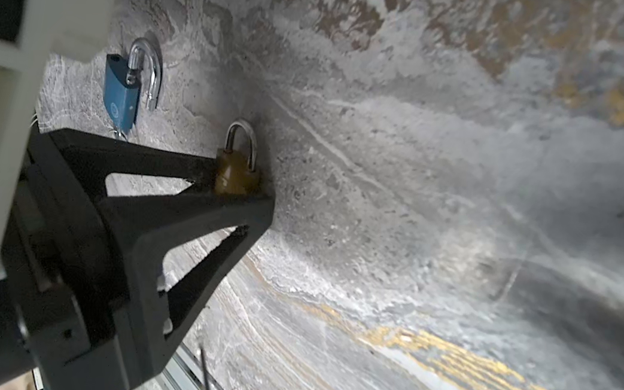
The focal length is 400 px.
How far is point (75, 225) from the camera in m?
0.108

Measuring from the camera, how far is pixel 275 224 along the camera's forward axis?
0.176m

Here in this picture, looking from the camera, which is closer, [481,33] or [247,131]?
[481,33]

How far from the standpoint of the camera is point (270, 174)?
0.173 meters

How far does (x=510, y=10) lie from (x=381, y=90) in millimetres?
36

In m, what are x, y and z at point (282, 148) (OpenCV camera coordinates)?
(-0.014, -0.017, 0.165)

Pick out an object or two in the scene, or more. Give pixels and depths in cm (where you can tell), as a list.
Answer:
- blue padlock (124,90): 24.7 cm
- key (207,383)

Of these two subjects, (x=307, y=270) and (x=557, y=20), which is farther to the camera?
(x=307, y=270)

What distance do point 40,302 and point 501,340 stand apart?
120mm

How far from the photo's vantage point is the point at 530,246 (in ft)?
0.356

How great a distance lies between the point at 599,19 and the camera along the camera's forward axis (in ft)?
0.305

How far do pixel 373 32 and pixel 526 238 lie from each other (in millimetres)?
66

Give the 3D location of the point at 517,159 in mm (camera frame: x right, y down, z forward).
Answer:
(45, -7, 107)

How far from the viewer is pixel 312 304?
0.550 ft

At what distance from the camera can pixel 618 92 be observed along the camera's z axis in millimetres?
93

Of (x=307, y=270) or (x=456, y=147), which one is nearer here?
(x=456, y=147)

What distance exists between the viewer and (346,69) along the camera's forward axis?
13.6 centimetres

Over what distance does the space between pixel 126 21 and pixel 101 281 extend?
20.4cm
